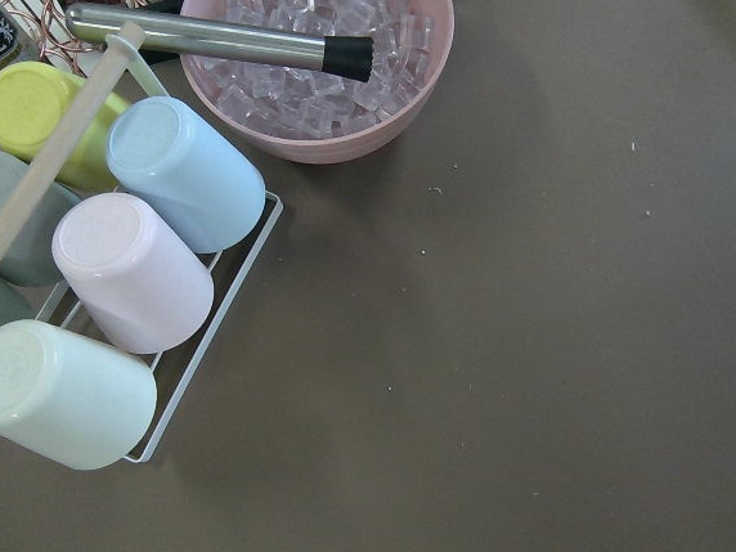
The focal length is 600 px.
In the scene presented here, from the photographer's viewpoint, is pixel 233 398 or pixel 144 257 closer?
pixel 144 257

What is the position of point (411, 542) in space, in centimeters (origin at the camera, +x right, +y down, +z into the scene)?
(3.0, 18.6, 41.5)

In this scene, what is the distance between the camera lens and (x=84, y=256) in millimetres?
316

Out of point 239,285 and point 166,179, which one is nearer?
point 166,179

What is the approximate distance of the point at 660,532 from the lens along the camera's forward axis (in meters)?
0.41

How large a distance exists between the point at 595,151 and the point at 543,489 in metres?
0.27

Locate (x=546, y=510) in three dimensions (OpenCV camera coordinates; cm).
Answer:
(12.5, 16.4, 41.6)

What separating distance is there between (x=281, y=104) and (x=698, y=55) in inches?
14.10

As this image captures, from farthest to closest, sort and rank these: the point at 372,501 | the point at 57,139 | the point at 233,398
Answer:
1. the point at 233,398
2. the point at 372,501
3. the point at 57,139

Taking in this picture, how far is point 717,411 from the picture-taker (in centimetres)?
42.8

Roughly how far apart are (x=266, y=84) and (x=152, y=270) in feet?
0.65

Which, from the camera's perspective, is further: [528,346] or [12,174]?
[528,346]

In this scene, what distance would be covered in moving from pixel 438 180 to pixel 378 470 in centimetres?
23.3

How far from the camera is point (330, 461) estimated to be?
43.4cm

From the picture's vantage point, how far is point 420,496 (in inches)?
16.68

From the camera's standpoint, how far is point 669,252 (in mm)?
464

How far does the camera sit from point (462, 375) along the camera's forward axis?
44.6 centimetres

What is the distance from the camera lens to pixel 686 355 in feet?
1.45

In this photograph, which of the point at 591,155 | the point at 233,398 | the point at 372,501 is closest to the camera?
the point at 372,501

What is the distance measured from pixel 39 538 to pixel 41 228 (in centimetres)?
23.6

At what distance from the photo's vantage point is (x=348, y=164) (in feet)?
1.65

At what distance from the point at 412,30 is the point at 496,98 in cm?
9.6

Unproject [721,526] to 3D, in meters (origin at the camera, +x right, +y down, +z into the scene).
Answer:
(0.243, 0.173, 0.406)
